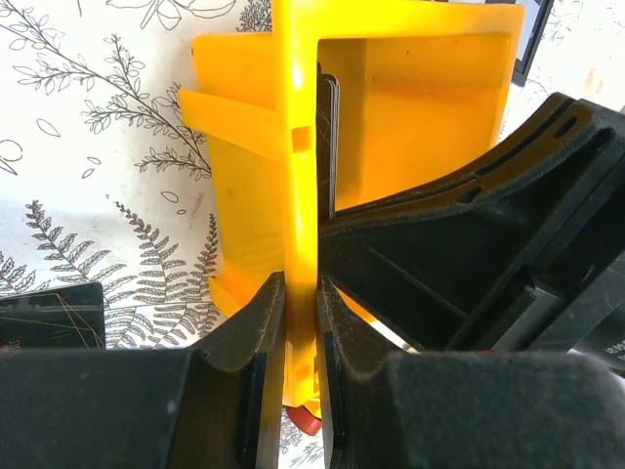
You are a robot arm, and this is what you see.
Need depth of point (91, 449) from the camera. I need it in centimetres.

About 2.9 cm from the camera.

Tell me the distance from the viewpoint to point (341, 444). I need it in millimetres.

Approximately 68 mm.

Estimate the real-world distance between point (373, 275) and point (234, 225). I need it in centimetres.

6.4 cm or so.

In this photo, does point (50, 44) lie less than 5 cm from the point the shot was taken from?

No

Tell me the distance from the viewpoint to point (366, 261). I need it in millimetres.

159 mm or so.

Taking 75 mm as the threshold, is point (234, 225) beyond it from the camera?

Yes

